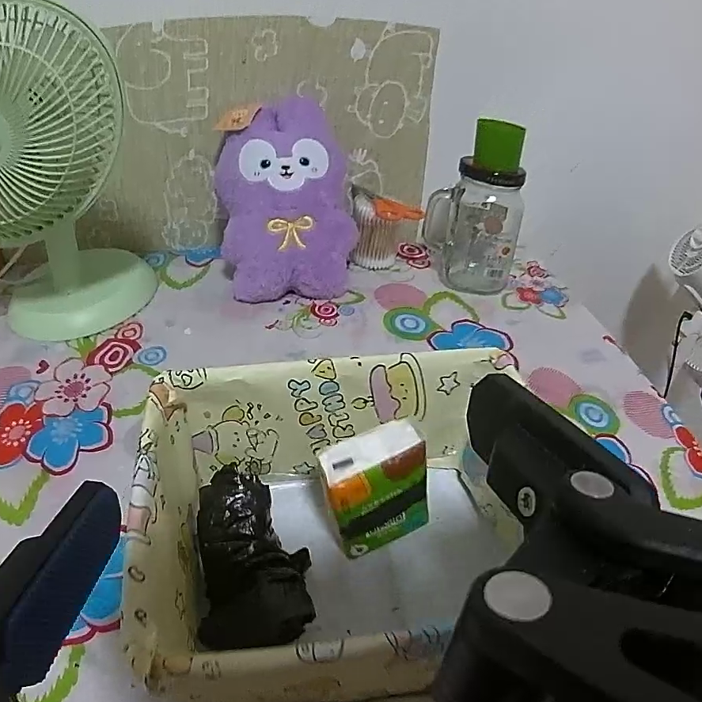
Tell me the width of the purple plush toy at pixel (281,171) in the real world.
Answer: 12.5 cm.
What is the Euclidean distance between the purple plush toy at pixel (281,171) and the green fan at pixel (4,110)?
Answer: 27.5 cm.
